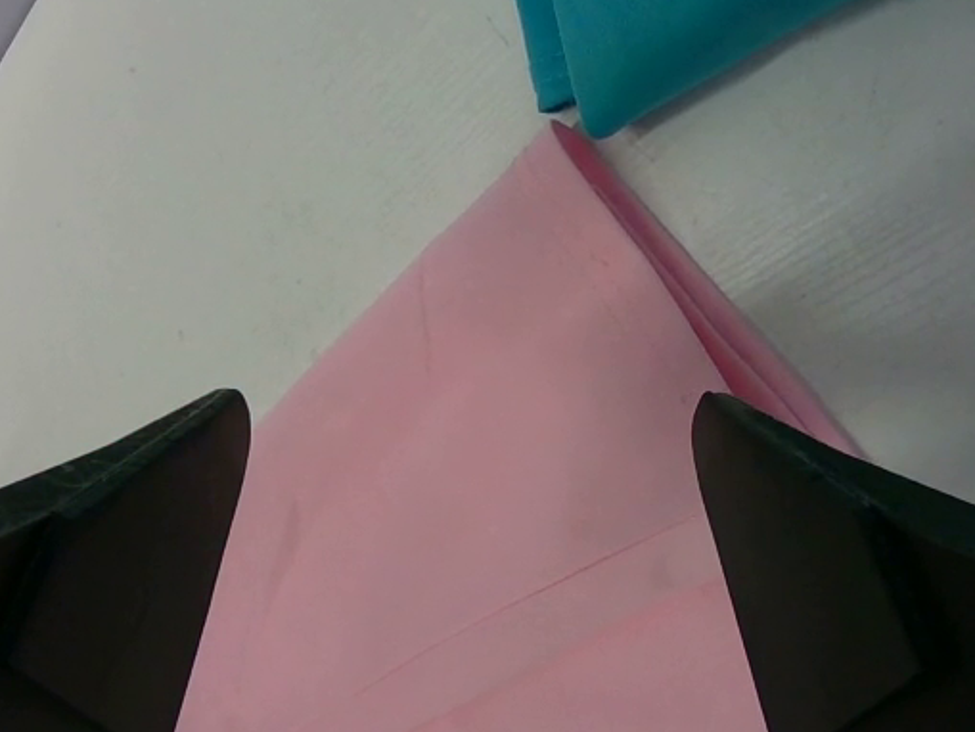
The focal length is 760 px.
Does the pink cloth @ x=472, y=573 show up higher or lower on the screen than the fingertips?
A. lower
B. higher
A
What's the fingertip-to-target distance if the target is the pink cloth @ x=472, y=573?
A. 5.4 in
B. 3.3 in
A
